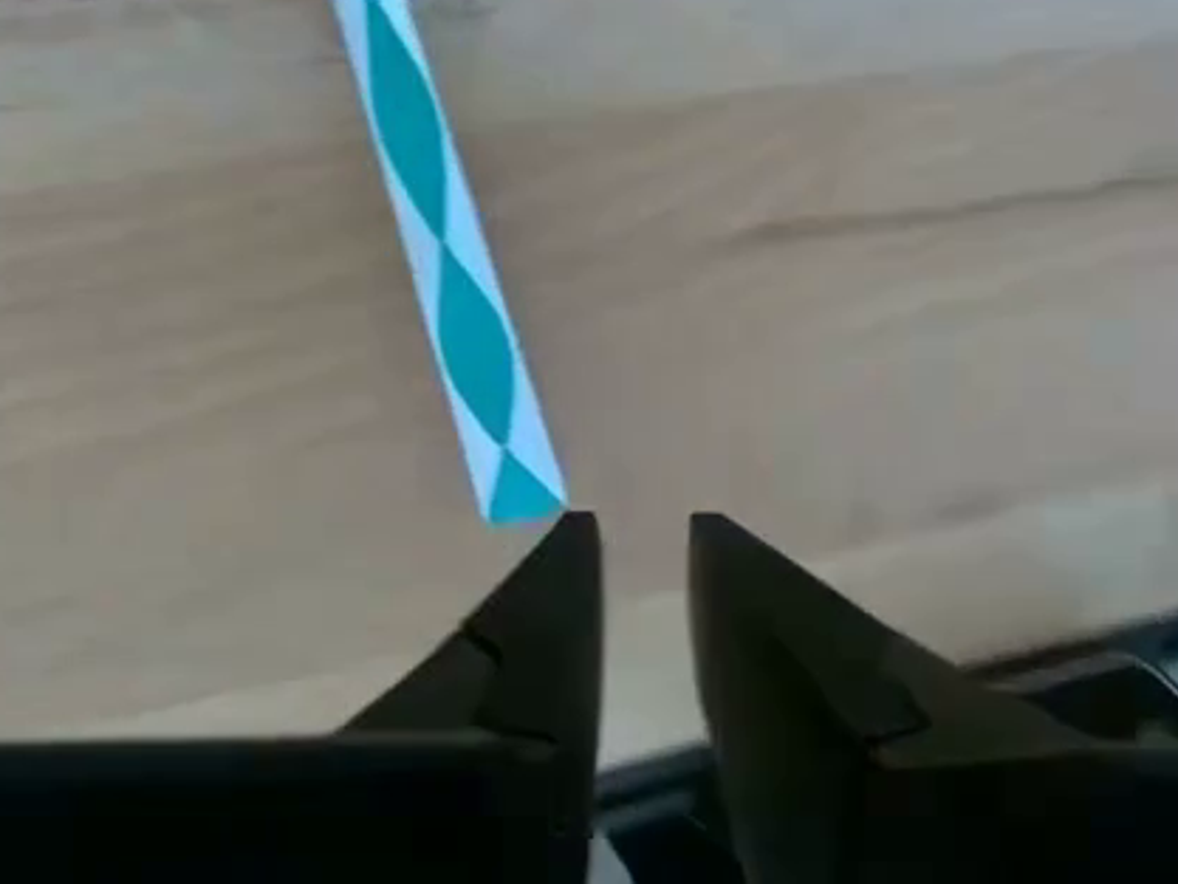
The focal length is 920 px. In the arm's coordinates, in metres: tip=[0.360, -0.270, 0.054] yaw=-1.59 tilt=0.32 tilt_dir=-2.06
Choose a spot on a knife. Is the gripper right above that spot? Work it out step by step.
Knife: at (422, 207)
Spot straight below the gripper: (536, 372)
Error right in the image ≈ -0.018 m
Error up in the image ≈ 0.031 m
Image right, in the arm's axes = (cos(yaw), sin(yaw)) = (cos(-1.59), sin(-1.59)) = (-0.019, -1.000)
Image up, in the arm's axes = (-sin(yaw), cos(yaw)) = (1.000, -0.019)
Move = error right · image right + error up · image up = -0.018 · (-0.019, -1.000) + 0.031 · (1.000, -0.019) = (0.031, 0.017) m
Goal = tip + move = (0.360, -0.270) + (0.031, 0.017) = (0.391, -0.253) m
Distance to move = √(0.031² + 0.017²) = 0.035 m
Lined up (within 0.02 m)? 0.035 ≥ 0.02, so no
